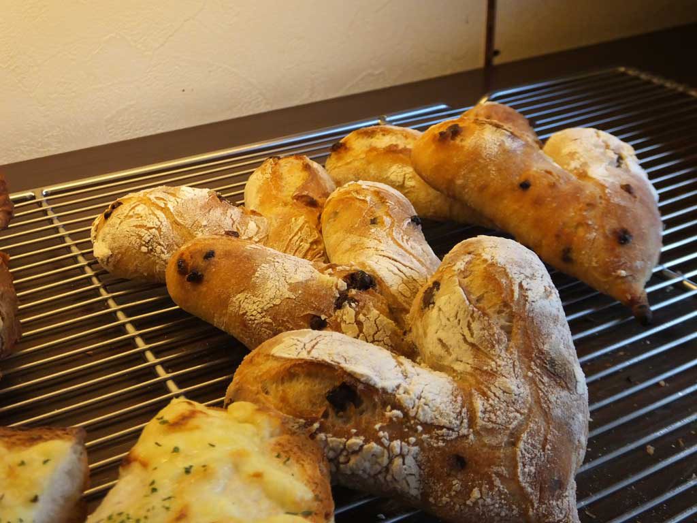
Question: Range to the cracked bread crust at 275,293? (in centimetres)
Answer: 44.5

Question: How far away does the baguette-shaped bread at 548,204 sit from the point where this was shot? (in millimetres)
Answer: 512

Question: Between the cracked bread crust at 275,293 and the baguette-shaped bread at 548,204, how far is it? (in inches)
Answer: 5.9

